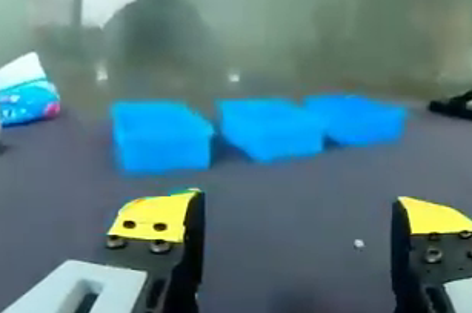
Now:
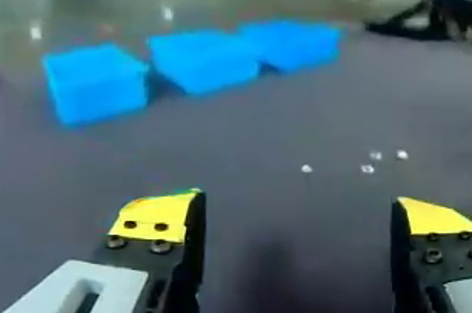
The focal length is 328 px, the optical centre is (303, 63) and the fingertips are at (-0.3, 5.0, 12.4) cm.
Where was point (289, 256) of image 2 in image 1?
out of view
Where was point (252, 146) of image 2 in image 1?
[310, 216]
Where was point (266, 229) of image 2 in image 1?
[305, 286]
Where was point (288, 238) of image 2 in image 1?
[326, 297]
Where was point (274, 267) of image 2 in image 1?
out of view
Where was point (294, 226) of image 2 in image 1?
[334, 287]
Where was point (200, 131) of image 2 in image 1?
[261, 196]
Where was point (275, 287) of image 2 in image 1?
out of view
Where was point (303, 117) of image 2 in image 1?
[362, 193]
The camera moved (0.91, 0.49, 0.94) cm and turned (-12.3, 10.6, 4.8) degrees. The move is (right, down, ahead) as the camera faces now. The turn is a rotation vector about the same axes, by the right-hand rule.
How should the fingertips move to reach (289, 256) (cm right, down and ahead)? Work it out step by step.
In image 1: out of view, so can't triangulate
Estimated depth ≈ 16.8 cm
Right of the camera ≈ -0.8 cm
Down from the camera ≈ 11.4 cm
From the fingertips = (right, down, depth) − fingertips = (-0.8, 11.4, 16.8) − (-0.3, 5.0, 12.4) = (-0.5, 6.4, 4.4) cm
Would the fingertips close on that exact spot? no
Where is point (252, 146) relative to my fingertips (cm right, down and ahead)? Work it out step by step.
In image 1: (310, 216)
Lens distortion: too large to triangulate
Estimated depth ≈ 29.5 cm
Right of the camera ≈ -4.7 cm
Down from the camera ≈ 7.7 cm
From the fingertips = (right, down, depth) − fingertips = (-4.7, 7.7, 29.5) − (-0.3, 5.0, 12.4) = (-4.4, 2.7, 17.1) cm
Would the fingertips close on that exact spot? no
